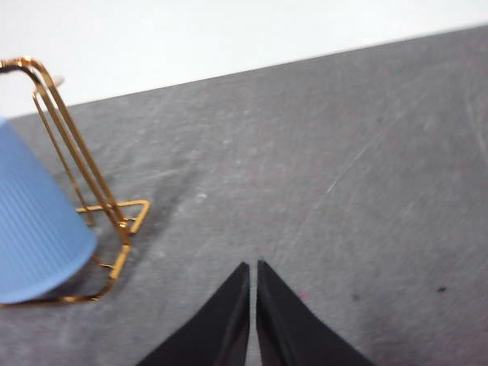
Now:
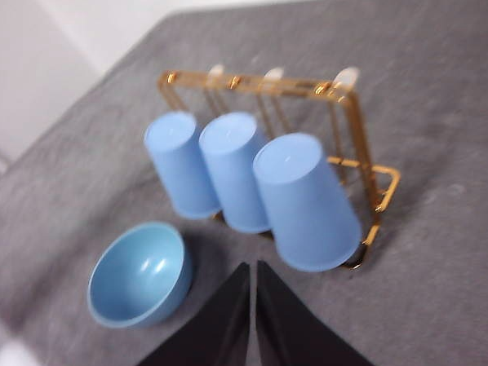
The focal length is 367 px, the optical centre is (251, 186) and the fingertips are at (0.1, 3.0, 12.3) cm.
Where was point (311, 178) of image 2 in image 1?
out of view
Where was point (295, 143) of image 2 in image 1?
out of view
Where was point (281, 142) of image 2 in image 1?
out of view
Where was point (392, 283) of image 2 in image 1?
[144, 293]
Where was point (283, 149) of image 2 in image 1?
out of view
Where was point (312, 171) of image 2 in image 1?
out of view
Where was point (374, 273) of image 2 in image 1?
[125, 292]
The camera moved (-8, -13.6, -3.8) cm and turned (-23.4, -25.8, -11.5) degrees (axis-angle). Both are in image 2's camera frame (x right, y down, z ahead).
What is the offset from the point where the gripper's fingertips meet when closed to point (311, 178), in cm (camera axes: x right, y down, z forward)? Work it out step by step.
Match in image 1: out of view, so can't triangulate
Estimated depth ≈ 27.5 cm
Right of the camera = (x - centre x) · depth / focal length = (311 - 251) · 27.5 / 367 = 4.5 cm
Down from the camera = (y - centre y) · depth / focal length = (178 - 186) · 27.5 / 367 = -0.6 cm
Offset = (right, down, depth) - fingertips = (4.5, -0.6, 27.5) - (0.1, 3.0, 12.3) = (4.4, -3.6, 15.2) cm
Would the fingertips close on that exact spot? no
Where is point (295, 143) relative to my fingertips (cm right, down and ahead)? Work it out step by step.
Match in image 1: out of view, so can't triangulate
Estimated depth ≈ 29.7 cm
Right of the camera = (x - centre x) · depth / focal length = (295 - 251) · 29.7 / 367 = 3.6 cm
Down from the camera = (y - centre y) · depth / focal length = (143 - 186) · 29.7 / 367 = -3.5 cm
Offset = (right, down, depth) - fingertips = (3.6, -3.5, 29.7) - (0.1, 3.0, 12.3) = (3.5, -6.5, 17.4) cm
Would the fingertips close on that exact spot? no
